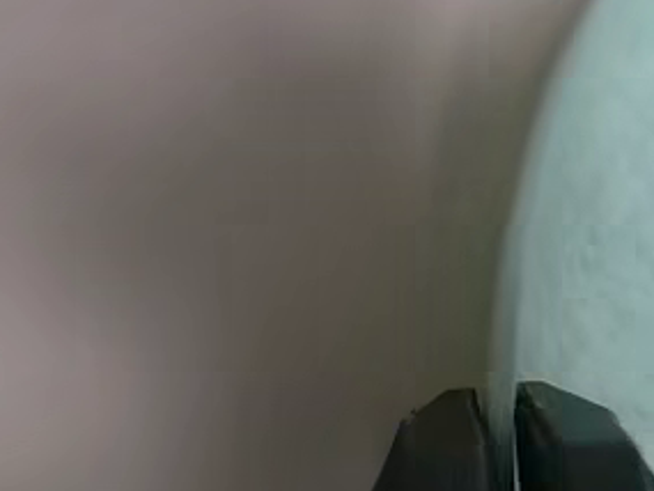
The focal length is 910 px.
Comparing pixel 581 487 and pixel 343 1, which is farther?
pixel 343 1

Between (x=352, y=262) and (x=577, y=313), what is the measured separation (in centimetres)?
3.0

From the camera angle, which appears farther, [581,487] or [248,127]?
[248,127]

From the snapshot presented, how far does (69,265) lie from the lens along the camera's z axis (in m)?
0.101

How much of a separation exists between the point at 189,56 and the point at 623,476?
7.1cm

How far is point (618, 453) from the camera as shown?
7.6 centimetres

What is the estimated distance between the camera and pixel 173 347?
0.102 meters

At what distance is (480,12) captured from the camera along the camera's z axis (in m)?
0.126

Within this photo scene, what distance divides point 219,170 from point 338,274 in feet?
0.061

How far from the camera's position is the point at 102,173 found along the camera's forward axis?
10.6cm

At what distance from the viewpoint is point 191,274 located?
0.105m

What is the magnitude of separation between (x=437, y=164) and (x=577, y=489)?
56 mm

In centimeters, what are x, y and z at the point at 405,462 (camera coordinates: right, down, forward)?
(0.7, 1.9, 7.7)

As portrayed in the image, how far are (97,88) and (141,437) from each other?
0.132ft

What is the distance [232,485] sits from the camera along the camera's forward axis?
0.100 m

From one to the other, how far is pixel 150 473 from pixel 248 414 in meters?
0.013

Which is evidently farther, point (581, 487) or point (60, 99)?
point (60, 99)

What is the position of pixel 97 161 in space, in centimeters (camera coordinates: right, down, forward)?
(-2.5, -0.9, 10.6)

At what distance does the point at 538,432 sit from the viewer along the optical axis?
8.2 centimetres

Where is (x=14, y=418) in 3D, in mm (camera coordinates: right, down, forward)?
(-32, 18, 95)

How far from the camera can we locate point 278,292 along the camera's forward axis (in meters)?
0.108
